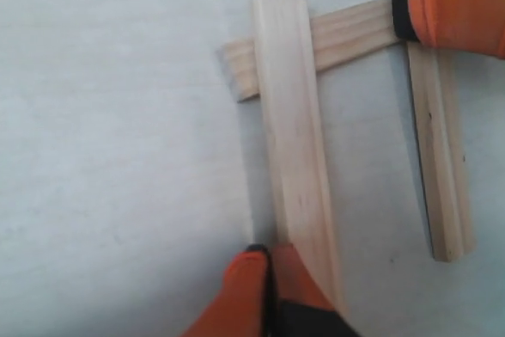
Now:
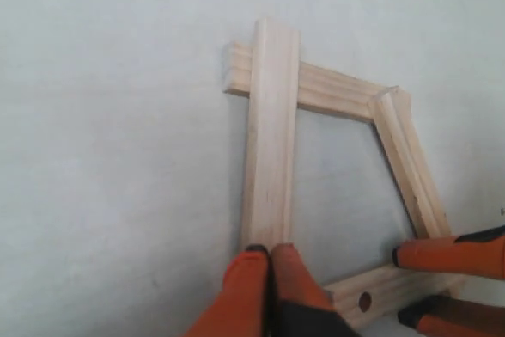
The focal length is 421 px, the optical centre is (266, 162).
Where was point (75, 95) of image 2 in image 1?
[7, 16]
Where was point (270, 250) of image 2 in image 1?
on the gripper
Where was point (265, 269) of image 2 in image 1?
on the gripper
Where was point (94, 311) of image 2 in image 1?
[37, 267]
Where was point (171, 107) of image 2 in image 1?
[134, 31]
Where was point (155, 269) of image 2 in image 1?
[113, 222]
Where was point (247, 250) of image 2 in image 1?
on the gripper
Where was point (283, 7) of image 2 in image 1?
out of view
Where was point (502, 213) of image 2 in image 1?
out of view
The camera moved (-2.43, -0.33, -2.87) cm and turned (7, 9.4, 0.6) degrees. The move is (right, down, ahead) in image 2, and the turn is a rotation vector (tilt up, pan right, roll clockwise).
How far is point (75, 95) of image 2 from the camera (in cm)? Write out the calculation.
Same point in image 1: (7, 16)
Lens distortion: small
With the camera's turn undone = (7, 16) rotated by (-7, -9.4, -0.6) degrees = (-89, 61)
Disparity in x = -89 - 75 = -164 px
Pixels from centre = -89 - 266 = -355 px
Depth = (focal length * move right - pixels from centre * move ahead) / disparity = (421 * (-2.43) - (-355) * (-2.87)) / (-164) = (-1023.03 - 1018.85) / (-164) = -2041.88 / (-164) = 12.5 cm
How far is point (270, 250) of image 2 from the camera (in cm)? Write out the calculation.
Same point in image 1: it moves with the camera, so can't triangulate
Depth by eye ~ 13.7 cm
